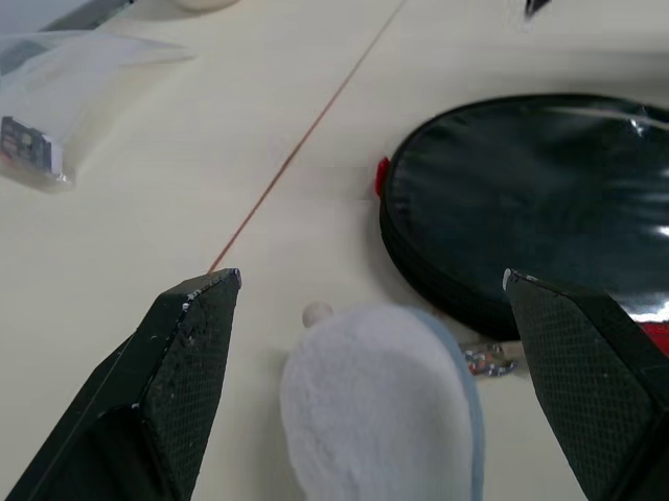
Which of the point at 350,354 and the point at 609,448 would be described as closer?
the point at 609,448

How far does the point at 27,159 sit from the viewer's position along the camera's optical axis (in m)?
0.326

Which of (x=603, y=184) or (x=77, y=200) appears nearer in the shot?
(x=603, y=184)

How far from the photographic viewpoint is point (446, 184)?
0.242 metres

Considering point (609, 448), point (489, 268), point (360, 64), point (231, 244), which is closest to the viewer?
point (609, 448)

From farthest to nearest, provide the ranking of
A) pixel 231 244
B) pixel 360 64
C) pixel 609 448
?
pixel 360 64
pixel 231 244
pixel 609 448

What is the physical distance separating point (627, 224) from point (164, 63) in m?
0.434

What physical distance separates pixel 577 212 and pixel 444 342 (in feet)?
0.447

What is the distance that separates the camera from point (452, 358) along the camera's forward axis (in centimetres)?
12.7

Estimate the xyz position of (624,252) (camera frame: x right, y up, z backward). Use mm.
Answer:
(142, 0, -195)

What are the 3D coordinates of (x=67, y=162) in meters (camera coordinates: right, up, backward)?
(-0.211, 0.073, -0.327)

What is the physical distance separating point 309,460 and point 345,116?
0.849 feet

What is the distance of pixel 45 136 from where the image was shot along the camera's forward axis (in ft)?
1.036

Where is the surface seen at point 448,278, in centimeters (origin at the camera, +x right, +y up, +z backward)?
(5.6, -1.2, -19.6)

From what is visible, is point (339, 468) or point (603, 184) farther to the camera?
point (603, 184)

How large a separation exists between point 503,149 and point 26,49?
441 mm

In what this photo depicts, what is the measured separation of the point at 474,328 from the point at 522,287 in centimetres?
10.2

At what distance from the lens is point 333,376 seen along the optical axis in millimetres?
130

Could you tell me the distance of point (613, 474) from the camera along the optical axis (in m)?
0.063

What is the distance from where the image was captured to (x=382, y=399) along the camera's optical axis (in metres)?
0.122

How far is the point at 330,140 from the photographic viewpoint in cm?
30.0

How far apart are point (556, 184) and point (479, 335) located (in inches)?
4.20

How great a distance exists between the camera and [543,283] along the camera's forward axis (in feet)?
0.282
